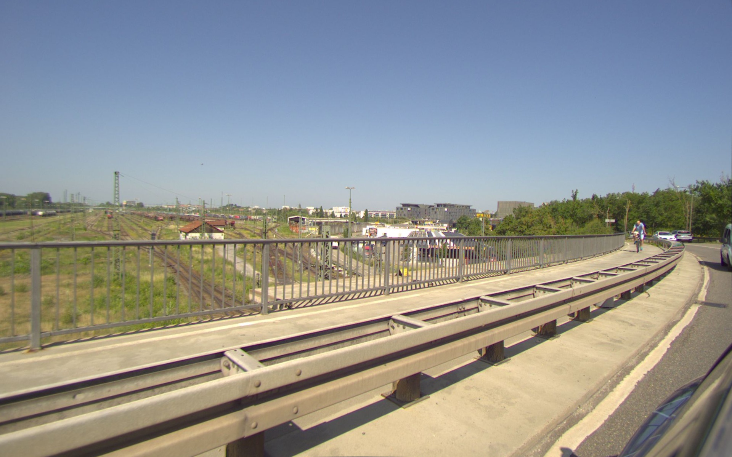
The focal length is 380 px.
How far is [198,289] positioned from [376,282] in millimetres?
46548

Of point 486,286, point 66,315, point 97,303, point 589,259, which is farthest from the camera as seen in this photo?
point 97,303

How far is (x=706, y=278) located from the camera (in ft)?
36.6

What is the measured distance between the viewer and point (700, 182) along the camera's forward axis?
159 ft

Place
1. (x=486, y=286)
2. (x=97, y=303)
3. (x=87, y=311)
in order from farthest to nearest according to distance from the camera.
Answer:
1. (x=97, y=303)
2. (x=87, y=311)
3. (x=486, y=286)

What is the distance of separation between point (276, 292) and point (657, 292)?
43200 mm

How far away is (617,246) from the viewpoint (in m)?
21.2

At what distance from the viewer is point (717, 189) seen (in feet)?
156

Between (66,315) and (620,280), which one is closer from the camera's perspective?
(620,280)

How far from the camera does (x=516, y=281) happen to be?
8.62 meters

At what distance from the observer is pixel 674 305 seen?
7095 millimetres

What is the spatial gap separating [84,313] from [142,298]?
5177 mm

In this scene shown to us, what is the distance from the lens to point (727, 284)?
10360 mm

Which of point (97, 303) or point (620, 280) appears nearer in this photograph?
point (620, 280)

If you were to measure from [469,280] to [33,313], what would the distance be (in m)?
41.9

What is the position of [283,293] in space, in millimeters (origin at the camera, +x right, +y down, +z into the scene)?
(-9537, 8288, 46732)

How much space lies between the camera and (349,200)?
39247 mm

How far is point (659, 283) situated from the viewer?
371 inches

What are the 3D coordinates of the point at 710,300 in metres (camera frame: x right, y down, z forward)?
(7.55, 1.58, 8.16)

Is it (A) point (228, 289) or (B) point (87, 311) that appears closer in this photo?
(B) point (87, 311)

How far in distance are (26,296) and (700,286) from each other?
5427cm

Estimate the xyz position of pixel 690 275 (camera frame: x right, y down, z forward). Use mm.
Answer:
(10071, 1497, 11570)

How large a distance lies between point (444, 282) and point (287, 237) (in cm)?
416
